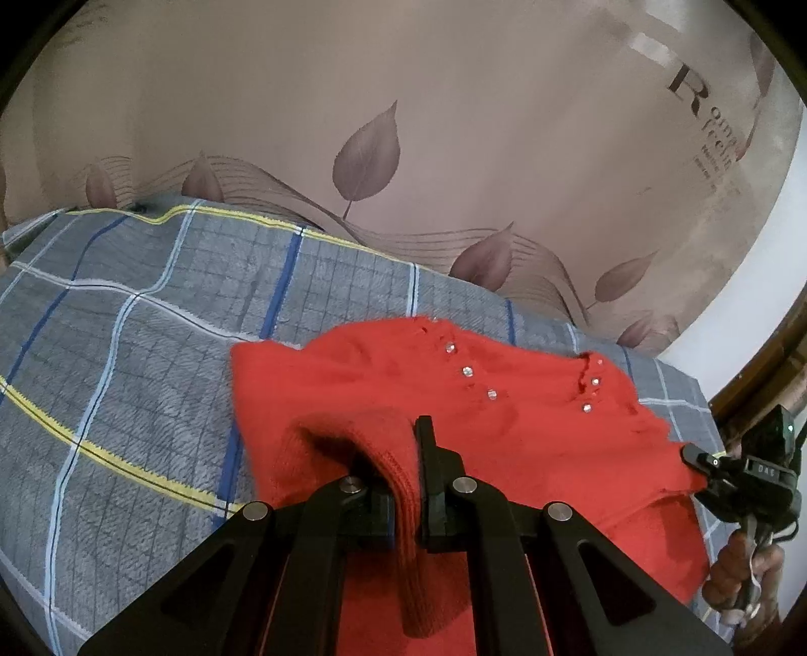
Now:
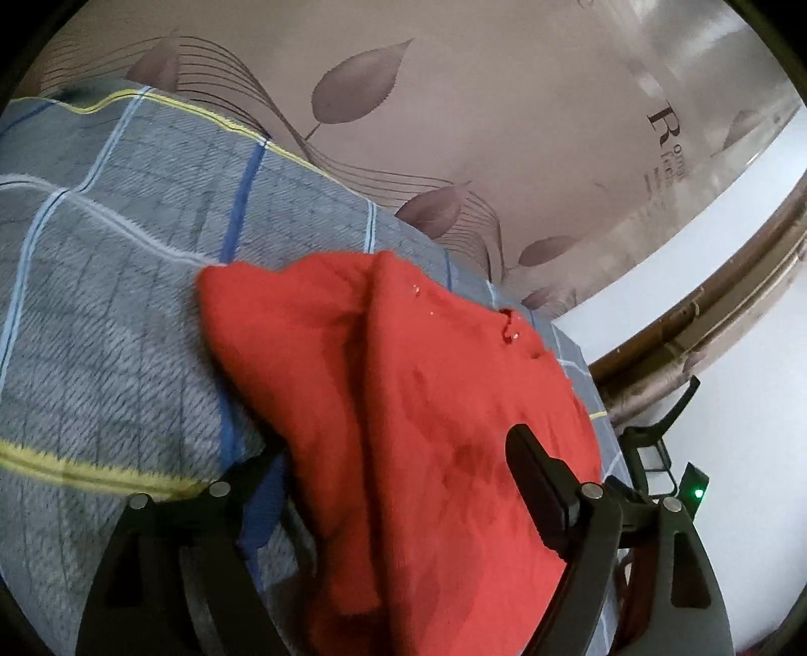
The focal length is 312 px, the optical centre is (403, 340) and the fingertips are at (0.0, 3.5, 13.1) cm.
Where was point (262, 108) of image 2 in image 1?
[296, 202]
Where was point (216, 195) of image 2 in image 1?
[260, 283]
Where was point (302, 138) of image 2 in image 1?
[341, 218]
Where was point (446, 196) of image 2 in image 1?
[494, 244]
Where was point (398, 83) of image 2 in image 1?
[402, 147]
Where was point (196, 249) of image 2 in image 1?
[240, 330]
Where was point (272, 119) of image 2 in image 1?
[308, 208]
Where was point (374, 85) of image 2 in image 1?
[382, 155]
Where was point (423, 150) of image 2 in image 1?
[453, 204]
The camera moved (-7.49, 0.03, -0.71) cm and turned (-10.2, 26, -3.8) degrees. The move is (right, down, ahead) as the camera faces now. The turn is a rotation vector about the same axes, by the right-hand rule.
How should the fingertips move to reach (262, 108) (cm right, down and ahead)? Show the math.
Match in image 1: (296, 202)
Lens distortion: too large to triangulate
Depth by eye: about 16.2 cm
Right of the camera: about -10.3 cm
Down from the camera: about -16.9 cm
Offset = (right, down, depth) - fingertips = (-10.3, -16.9, 16.2) - (0.0, 3.5, 13.1) = (-10.3, -20.4, 3.1) cm
Between the fingers? no
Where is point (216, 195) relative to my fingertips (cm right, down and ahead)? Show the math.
Match in image 1: (260, 283)
Lens distortion: too large to triangulate
Depth by eye: about 14.0 cm
Right of the camera: about -10.8 cm
Down from the camera: about -8.3 cm
Offset = (right, down, depth) - fingertips = (-10.8, -8.3, 14.0) - (0.0, 3.5, 13.1) = (-10.8, -11.8, 0.9) cm
Between the fingers? no
